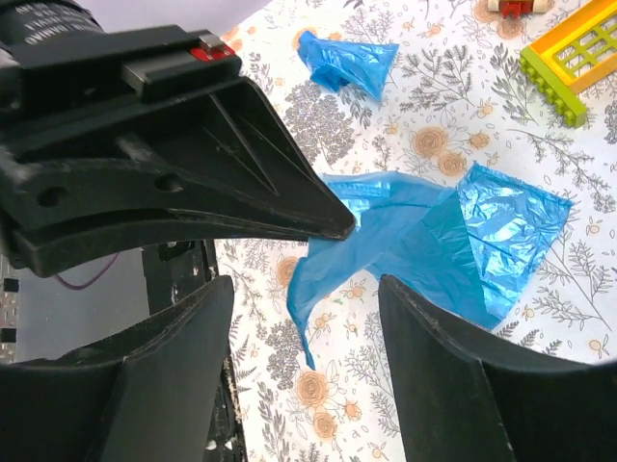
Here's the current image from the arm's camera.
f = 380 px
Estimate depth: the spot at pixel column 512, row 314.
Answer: 372 mm.
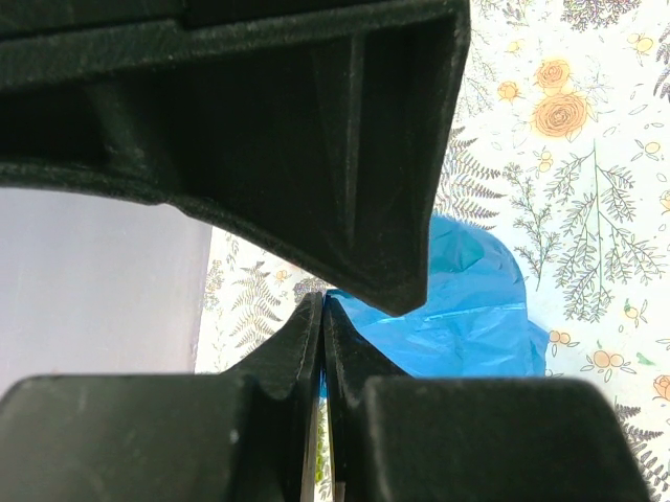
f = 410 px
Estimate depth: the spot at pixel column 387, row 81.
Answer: 87 mm.
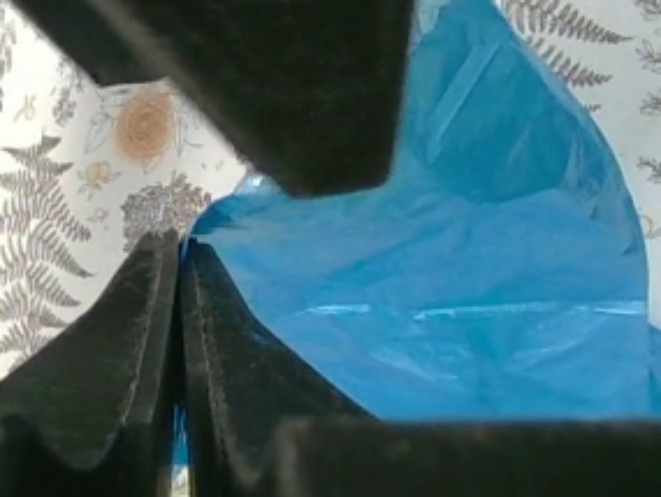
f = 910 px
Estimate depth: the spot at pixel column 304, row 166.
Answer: 90 mm.
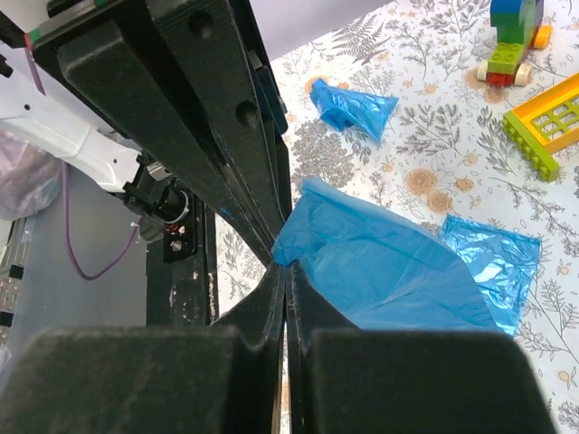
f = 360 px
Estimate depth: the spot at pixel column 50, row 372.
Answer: 32 mm.
